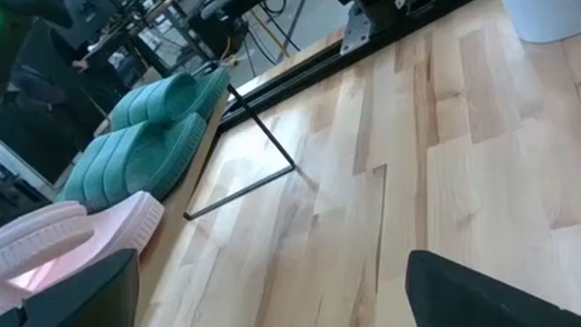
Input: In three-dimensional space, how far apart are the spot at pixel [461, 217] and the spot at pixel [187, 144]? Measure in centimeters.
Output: 24.6
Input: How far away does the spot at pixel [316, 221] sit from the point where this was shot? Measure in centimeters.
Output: 51.5
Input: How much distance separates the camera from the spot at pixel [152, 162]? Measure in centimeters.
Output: 42.0
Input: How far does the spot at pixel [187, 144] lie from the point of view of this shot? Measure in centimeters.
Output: 42.6
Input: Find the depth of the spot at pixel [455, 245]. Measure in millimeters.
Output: 385
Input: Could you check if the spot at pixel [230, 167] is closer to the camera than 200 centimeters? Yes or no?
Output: Yes.
